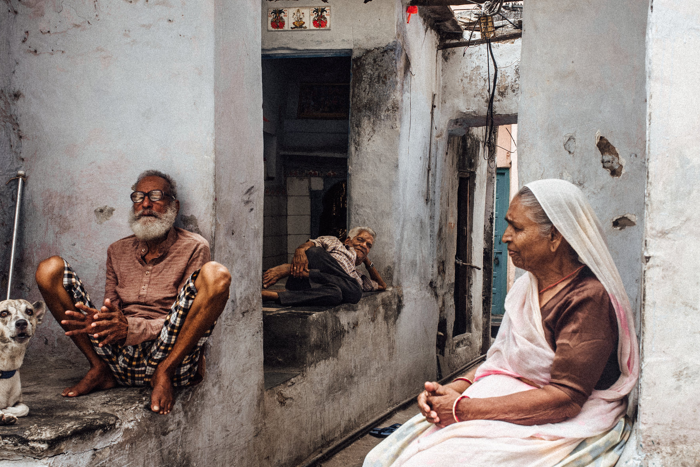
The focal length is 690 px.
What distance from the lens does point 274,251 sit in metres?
8.68

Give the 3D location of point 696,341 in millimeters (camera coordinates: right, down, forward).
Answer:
(1078, 335, 2175)

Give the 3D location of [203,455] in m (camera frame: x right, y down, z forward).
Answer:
(-0.76, 1.15, 3.56)

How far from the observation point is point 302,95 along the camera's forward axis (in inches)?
351

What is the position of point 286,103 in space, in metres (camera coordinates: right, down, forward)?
(-0.83, -1.68, 8.92)

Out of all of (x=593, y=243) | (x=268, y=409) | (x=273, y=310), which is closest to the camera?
(x=593, y=243)

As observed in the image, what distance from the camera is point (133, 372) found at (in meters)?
3.23

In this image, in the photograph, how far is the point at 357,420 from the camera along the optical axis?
234 inches

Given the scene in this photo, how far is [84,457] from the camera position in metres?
2.66

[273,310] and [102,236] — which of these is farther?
[273,310]

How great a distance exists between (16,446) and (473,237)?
7.93 metres

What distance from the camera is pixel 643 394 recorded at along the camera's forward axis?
2223mm

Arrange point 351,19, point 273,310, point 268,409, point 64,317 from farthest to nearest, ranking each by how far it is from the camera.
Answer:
point 351,19 → point 273,310 → point 268,409 → point 64,317

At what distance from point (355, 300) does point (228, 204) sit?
2.36 meters

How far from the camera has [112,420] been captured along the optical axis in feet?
9.25

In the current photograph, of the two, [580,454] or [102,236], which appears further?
[102,236]

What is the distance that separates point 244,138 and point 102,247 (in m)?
1.02

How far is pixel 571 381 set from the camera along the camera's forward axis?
2170mm

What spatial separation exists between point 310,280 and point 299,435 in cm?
145

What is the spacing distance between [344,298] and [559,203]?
3.71 metres

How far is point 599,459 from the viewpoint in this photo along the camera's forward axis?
2.28 metres

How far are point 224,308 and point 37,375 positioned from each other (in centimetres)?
106
